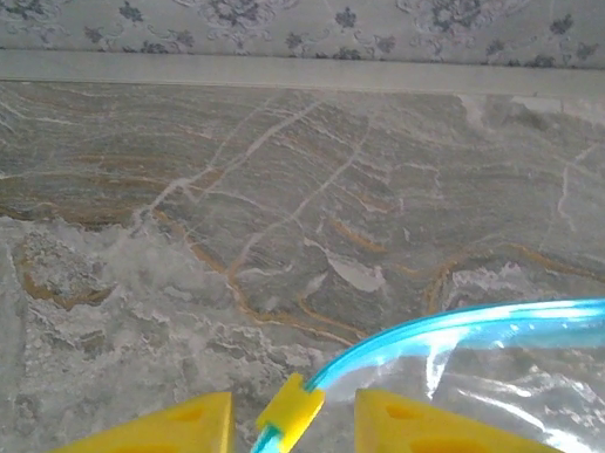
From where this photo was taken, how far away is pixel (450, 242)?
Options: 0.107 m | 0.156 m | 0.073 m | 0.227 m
0.227 m
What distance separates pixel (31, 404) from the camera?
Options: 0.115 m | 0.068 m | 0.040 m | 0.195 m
0.195 m
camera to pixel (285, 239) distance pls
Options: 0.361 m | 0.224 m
0.224 m
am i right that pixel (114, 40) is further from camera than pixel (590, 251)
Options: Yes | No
Yes
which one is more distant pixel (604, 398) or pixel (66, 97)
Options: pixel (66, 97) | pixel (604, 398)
pixel (66, 97)
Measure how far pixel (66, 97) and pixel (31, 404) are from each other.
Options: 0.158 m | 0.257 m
0.158 m
